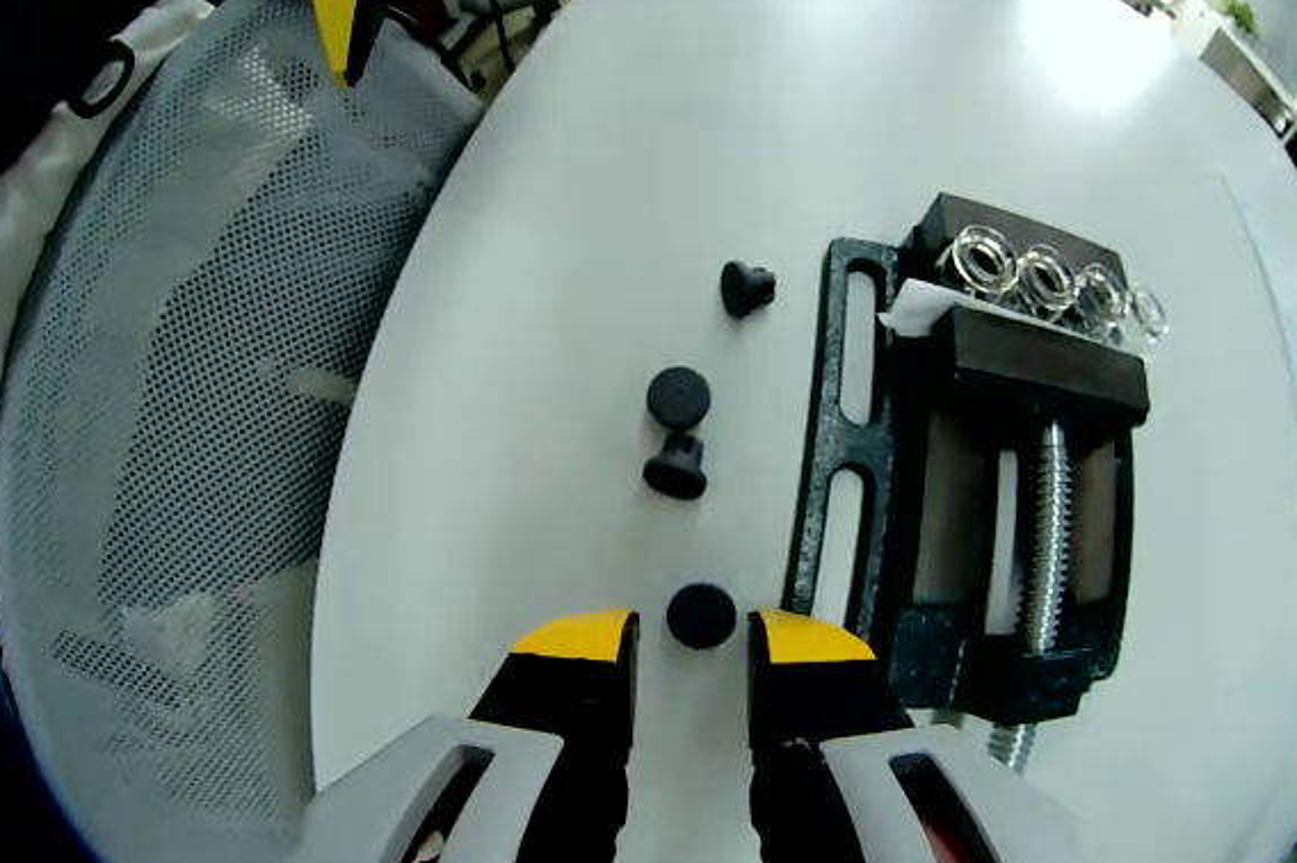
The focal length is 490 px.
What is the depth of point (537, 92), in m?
0.216
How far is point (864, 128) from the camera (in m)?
0.193
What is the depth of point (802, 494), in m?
0.140
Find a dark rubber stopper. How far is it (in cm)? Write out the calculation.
Position in the image: (679, 396)
Endpoints: (678, 366), (678, 430)
Size in the image = 430 - 366 = 64 px
Actual size: about 1.9 cm
Depth = focal length * actual size / size in the image = 490 * 1.9 / 64 = 14.5 cm
